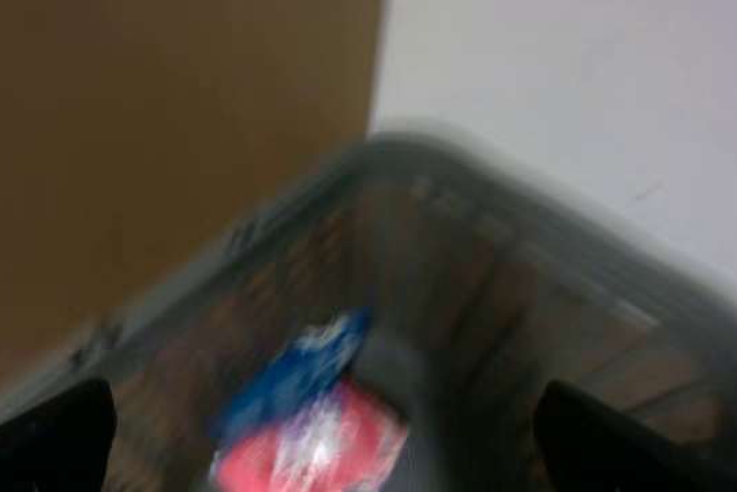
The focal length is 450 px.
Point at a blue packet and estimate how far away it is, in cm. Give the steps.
Location: (302, 373)
Edge pixels: (225, 446), (370, 309)
Span in pixels = √((370 − 225)² + (446 − 309)²) = 199 px
True span ≈ 19.3 cm
Depth = focal length × true span ÷ span in pixels = 450 × 19.3 ÷ 199 = 43.6 cm
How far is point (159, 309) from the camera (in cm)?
26.2
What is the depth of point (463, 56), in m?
0.40
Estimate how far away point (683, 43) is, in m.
0.32
